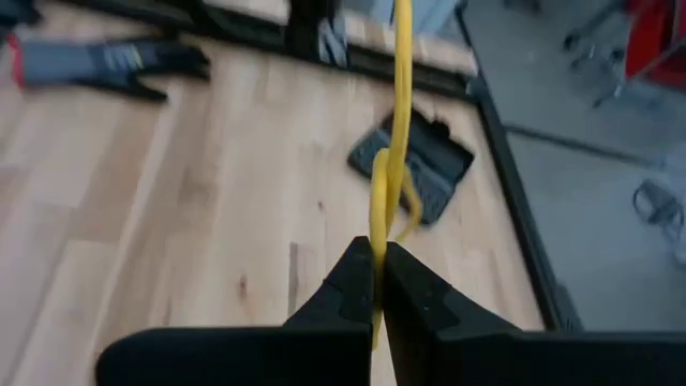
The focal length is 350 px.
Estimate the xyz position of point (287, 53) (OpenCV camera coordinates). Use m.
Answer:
(-0.095, -0.234, 0.573)

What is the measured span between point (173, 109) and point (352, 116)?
0.260 m

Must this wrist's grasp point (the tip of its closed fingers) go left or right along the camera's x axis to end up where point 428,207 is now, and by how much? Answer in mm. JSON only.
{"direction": "right", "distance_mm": 107}

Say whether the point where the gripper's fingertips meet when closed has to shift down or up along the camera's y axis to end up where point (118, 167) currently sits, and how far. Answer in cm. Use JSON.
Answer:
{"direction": "up", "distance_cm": 4.9}

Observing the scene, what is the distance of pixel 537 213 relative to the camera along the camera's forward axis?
1.750 metres

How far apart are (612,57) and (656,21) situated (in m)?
0.393

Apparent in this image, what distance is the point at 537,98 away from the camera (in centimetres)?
231.8

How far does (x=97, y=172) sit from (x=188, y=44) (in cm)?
23.2

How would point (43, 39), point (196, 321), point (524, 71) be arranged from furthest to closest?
1. point (524, 71)
2. point (43, 39)
3. point (196, 321)

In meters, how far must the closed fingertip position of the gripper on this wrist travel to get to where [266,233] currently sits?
0.323

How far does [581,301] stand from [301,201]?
64.59 inches

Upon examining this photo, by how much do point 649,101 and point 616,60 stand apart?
42.5cm

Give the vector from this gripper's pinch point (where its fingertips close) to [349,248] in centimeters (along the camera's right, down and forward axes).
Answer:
(-0.9, -0.4, -1.1)

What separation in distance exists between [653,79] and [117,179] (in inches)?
128.06

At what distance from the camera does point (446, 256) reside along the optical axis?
48.3cm

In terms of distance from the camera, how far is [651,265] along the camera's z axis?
1.830 meters

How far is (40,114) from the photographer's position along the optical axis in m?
0.396

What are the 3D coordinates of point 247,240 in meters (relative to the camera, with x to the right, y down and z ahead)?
(-0.113, 0.053, 0.402)

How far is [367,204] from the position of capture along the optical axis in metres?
0.484

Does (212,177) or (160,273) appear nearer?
(160,273)

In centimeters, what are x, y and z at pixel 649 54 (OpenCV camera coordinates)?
(205.0, -94.8, 232.6)

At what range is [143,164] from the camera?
406 mm

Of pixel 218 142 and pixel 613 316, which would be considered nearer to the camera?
pixel 218 142

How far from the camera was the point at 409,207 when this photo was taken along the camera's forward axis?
1.627 ft

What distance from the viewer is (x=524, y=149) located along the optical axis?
78.05 inches

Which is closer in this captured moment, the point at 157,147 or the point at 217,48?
the point at 157,147

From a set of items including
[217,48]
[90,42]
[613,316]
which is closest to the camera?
[90,42]
